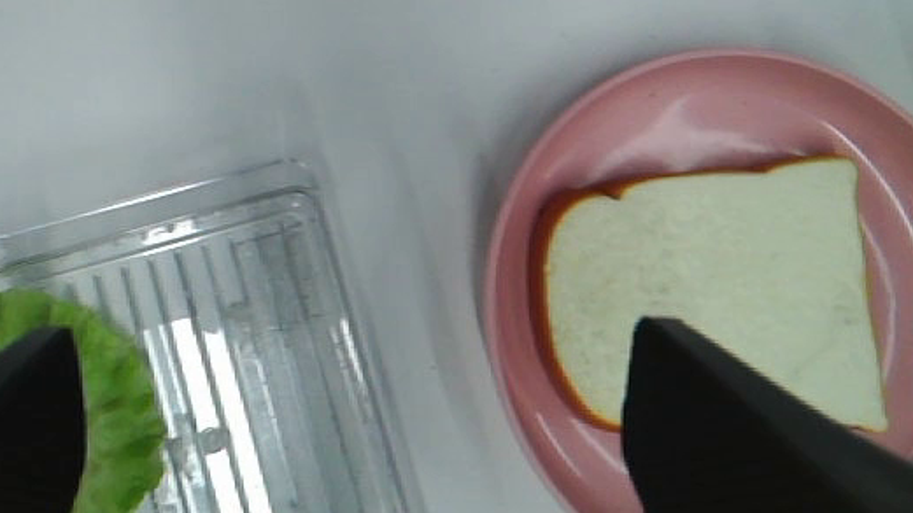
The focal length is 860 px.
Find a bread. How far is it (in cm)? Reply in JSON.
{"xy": [749, 256], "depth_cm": 34.2}
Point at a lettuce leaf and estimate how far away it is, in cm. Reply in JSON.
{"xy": [127, 431], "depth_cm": 34.2}
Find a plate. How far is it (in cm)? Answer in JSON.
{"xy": [722, 107], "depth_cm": 36.4}
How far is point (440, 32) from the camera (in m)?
0.370
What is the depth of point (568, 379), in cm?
33.6
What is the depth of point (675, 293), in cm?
34.0
